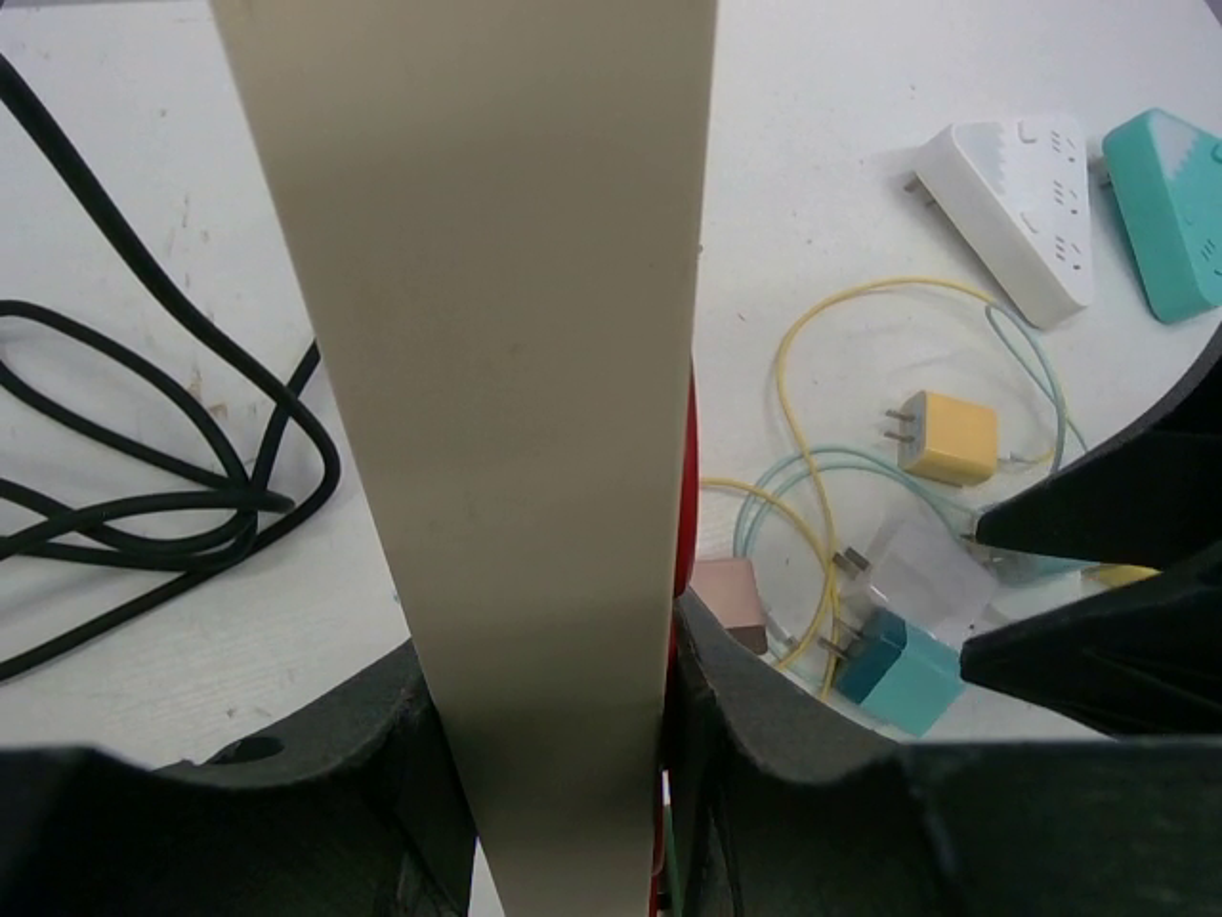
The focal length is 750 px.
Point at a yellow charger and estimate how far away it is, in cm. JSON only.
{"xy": [948, 434], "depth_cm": 38.5}
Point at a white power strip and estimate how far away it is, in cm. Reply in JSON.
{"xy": [1007, 180], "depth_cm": 43.1}
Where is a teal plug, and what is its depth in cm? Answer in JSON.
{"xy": [1165, 163], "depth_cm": 46.4}
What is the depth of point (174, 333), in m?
0.340
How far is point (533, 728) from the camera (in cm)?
10.1
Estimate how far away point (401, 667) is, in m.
0.098
